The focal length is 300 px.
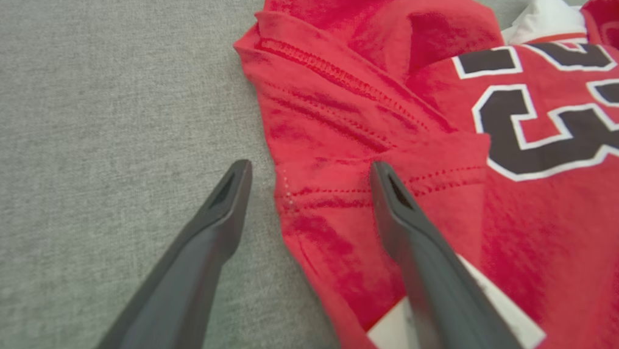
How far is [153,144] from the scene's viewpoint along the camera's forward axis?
0.12 m

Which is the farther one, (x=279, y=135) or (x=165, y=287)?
(x=279, y=135)

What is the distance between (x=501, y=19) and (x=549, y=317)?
210 millimetres

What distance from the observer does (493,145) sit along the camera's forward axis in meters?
0.12

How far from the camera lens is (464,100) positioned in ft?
0.41

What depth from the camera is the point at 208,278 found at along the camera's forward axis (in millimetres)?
71

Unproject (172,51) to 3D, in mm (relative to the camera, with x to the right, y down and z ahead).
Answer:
(-71, -63, 147)

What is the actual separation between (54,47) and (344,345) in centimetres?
18.5

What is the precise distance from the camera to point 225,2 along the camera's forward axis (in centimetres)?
18.0

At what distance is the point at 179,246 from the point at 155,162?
0.06m

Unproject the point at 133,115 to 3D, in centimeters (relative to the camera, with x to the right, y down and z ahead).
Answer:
(-7.5, -2.5, 12.2)

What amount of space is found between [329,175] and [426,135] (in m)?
0.04

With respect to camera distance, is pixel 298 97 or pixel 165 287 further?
pixel 298 97

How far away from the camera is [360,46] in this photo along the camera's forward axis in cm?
14.0

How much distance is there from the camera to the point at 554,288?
91 millimetres

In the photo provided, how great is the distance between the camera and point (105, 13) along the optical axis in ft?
0.52

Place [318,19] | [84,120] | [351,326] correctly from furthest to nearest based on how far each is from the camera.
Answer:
[318,19], [84,120], [351,326]

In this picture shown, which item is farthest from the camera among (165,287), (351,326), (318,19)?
(318,19)

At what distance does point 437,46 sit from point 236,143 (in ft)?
0.34

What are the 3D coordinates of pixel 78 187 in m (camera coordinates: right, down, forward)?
(-0.083, 0.005, 0.103)

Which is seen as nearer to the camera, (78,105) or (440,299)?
(440,299)

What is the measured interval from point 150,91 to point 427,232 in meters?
0.13

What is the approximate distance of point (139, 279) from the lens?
92 mm
